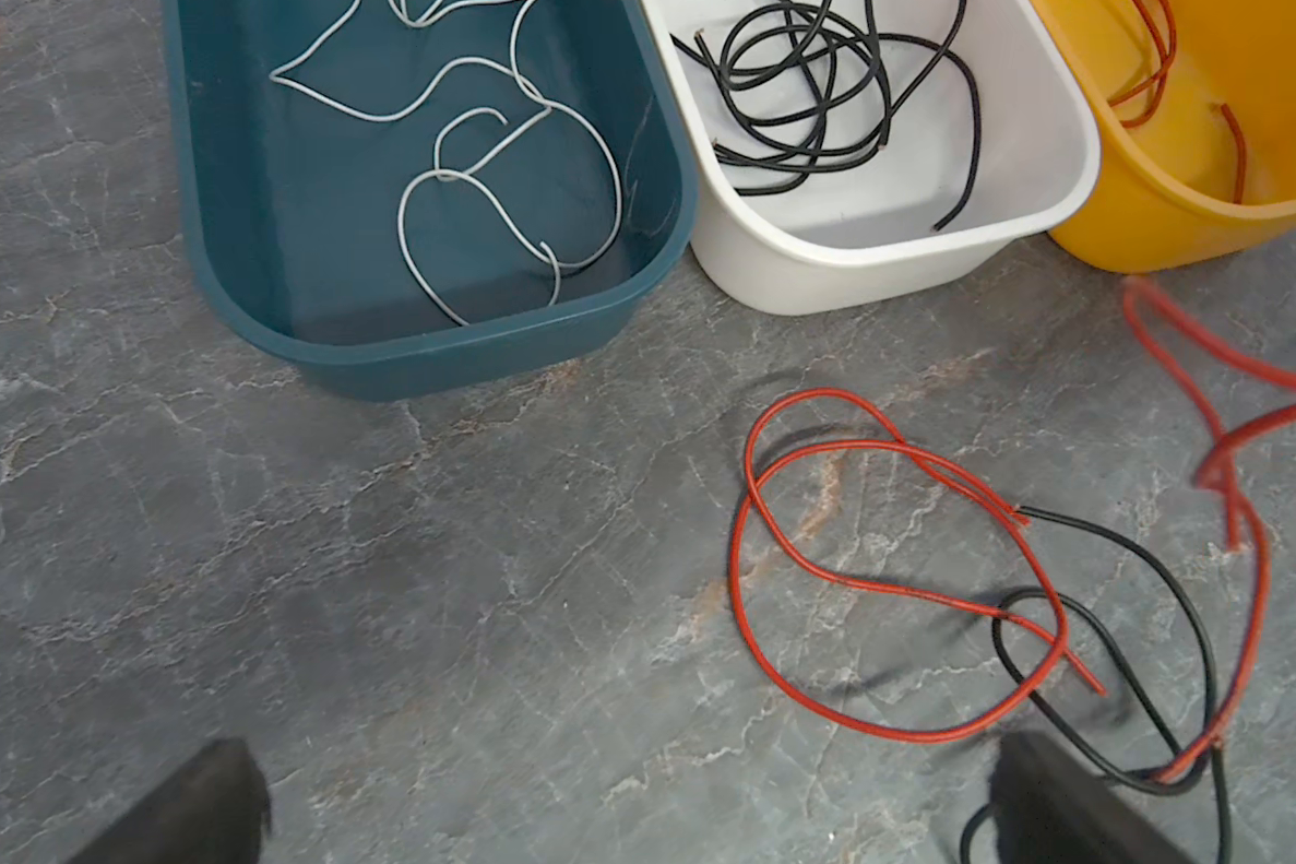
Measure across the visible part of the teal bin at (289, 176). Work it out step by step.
True size: about 16.5 cm
Edge pixels: (173, 111), (661, 64)
Size in pixels = sqrt((661 - 173)^2 + (111 - 64)^2) = 490 px
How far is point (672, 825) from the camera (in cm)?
24.0
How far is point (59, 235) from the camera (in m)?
0.289
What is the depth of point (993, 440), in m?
0.306
